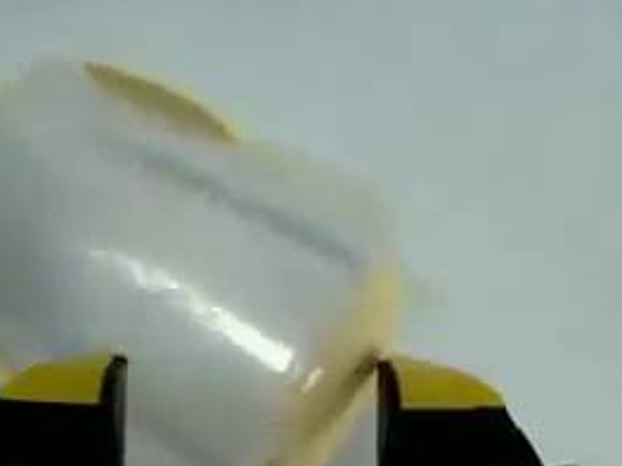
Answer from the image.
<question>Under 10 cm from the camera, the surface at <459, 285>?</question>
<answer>No.</answer>
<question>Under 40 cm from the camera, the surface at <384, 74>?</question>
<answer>Yes.</answer>
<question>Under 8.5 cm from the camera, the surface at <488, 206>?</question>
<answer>No.</answer>
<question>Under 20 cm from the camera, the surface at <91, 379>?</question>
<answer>Yes.</answer>
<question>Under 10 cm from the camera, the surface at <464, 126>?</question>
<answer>No.</answer>
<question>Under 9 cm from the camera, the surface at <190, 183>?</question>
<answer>No.</answer>
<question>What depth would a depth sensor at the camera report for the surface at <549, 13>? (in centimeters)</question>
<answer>23.8 cm.</answer>
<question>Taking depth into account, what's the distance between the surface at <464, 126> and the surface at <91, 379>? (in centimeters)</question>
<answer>18.9 cm.</answer>
